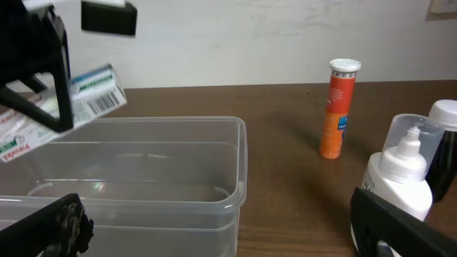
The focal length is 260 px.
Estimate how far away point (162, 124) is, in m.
0.30
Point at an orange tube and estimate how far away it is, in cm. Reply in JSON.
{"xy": [345, 67], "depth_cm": 30.3}
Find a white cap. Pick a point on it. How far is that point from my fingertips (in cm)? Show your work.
Where the fingertips would meet: at (205, 207), depth: about 9.5 cm
White cap: at (446, 112), depth: about 24.5 cm
Forward = object depth - fingertip depth = 24.5 - 9.5 = 15.0 cm
Right of the fingertips: about 23.0 cm
Down from the fingertips: about -3.5 cm
Distance = sqrt(forward^2 + right^2 + down^2) = sqrt(15.0^2 + 23.0^2 + (-3.5)^2) = 27.7 cm
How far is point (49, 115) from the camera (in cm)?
22.1
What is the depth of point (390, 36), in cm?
55.7
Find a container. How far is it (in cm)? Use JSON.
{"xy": [154, 169], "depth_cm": 34.1}
